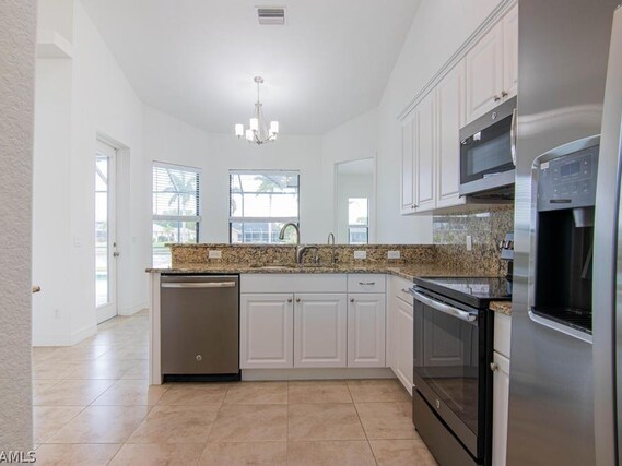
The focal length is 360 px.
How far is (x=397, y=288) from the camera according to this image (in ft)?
8.61

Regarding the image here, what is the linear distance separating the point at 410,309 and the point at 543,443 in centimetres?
141

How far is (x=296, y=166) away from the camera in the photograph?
685 centimetres

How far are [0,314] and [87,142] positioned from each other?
14.1ft

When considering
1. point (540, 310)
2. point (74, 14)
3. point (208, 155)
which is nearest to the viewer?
point (540, 310)

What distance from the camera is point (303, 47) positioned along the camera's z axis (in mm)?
4276

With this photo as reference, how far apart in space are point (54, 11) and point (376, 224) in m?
4.70

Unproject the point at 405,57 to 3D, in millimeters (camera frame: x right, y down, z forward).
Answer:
(1067, -2000, 4055)

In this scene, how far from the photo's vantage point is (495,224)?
91.4 inches

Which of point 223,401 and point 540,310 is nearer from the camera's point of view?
point 540,310

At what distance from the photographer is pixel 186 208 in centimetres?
624

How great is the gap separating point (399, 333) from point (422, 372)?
0.60 metres

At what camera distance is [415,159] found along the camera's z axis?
9.51 feet

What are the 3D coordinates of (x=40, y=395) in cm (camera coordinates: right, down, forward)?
(-195, 118, 255)

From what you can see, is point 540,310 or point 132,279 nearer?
point 540,310

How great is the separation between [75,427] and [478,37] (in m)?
3.25

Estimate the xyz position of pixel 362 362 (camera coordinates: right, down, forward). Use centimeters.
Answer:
(40, 102, 281)

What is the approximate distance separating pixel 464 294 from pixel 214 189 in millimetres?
5796

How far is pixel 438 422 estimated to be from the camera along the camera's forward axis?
1.77 m

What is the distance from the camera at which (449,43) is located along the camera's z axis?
265 centimetres

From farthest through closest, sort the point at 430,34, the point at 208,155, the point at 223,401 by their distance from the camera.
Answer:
the point at 208,155
the point at 430,34
the point at 223,401

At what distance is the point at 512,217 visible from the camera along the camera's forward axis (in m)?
2.15

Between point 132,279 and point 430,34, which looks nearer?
point 430,34
